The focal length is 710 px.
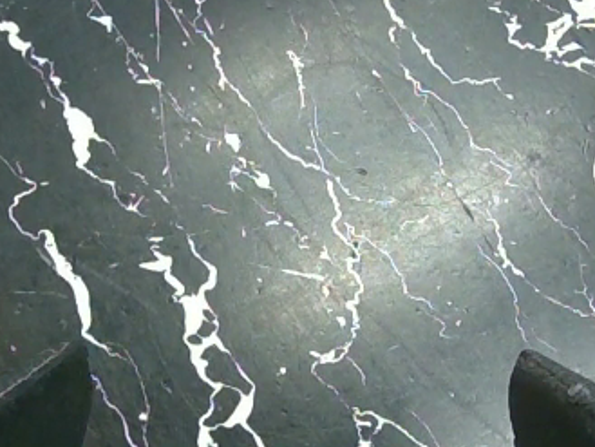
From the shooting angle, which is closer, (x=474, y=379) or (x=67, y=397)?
(x=67, y=397)

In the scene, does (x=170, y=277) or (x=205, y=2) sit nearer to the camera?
(x=170, y=277)

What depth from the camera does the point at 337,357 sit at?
292 millimetres

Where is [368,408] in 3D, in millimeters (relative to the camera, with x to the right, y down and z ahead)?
(29, 76, 287)

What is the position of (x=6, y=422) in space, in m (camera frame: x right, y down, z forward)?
(-0.045, 0.031, 0.107)

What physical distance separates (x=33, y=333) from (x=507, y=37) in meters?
0.243

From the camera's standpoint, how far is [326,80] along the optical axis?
12.50 inches

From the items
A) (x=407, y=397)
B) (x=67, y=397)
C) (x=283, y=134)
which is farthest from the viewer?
(x=283, y=134)

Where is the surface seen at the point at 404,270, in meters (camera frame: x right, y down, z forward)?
(0.045, 0.020, 0.298)

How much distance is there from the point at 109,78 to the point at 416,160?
0.464 ft

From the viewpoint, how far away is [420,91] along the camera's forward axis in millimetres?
314

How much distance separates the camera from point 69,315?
301 mm

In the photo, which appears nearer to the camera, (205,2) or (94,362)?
(94,362)

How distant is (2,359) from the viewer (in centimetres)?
29.9

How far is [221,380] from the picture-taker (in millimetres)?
292

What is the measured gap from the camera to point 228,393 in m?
0.291

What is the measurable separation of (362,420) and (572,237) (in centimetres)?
11.7

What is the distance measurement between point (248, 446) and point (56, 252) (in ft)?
0.384

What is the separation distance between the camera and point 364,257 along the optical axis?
0.300 metres

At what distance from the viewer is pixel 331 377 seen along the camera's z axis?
290 millimetres

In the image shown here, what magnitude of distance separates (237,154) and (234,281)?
0.182ft

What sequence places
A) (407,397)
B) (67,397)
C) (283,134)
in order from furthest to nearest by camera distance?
(283,134), (407,397), (67,397)

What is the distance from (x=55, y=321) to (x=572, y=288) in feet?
0.717
